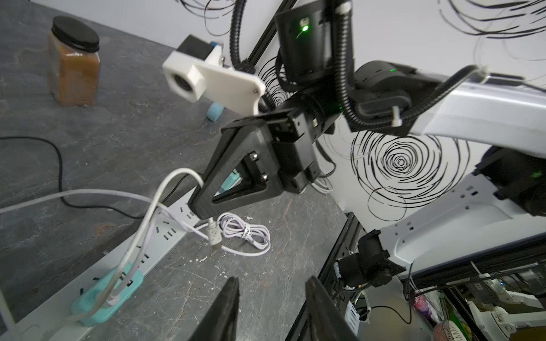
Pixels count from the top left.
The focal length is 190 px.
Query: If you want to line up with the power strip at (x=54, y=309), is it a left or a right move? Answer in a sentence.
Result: For alignment with the power strip at (x=54, y=309), the direction of travel is left.
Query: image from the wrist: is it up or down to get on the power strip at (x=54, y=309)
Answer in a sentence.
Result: In image space, the end effector points at the power strip at (x=54, y=309) after moving down.
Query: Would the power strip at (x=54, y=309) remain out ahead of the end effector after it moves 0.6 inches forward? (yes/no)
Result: Yes.
